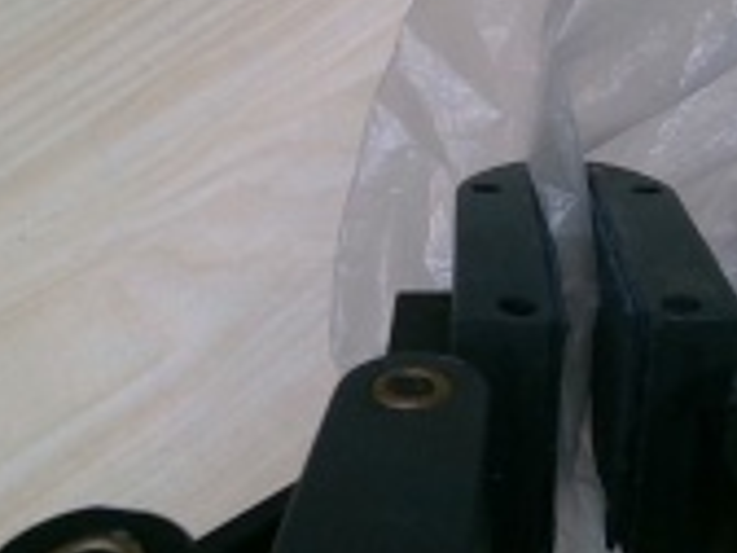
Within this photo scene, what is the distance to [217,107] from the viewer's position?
218 millimetres

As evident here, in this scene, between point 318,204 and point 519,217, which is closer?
point 519,217

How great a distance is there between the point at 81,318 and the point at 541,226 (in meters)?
0.137

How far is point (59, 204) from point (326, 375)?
0.076 m

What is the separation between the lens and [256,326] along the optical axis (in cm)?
20.1

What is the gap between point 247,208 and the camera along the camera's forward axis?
0.209 metres

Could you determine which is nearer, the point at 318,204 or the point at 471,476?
the point at 471,476

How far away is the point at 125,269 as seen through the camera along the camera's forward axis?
0.699 ft

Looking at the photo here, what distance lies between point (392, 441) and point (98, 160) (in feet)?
0.552

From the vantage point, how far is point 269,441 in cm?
19.3

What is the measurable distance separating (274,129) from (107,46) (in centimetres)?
5.0

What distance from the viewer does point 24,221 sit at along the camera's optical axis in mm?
223

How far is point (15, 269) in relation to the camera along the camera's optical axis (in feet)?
0.724

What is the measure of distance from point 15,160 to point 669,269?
18.0 centimetres

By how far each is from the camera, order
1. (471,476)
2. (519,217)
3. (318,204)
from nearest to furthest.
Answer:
(471,476) → (519,217) → (318,204)

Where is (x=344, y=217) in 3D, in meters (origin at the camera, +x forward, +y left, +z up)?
(0.196, 0.004, 0.012)

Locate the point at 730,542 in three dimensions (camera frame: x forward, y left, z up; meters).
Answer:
(0.075, -0.030, -0.022)

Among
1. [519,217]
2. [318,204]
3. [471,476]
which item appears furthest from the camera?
[318,204]

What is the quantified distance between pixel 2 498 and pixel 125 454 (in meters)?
0.028

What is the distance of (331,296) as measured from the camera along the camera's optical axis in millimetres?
197

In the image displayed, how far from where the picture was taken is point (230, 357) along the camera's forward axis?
0.200m

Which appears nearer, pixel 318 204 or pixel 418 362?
pixel 418 362

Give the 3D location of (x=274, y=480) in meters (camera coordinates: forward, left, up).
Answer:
(0.191, 0.018, -0.040)
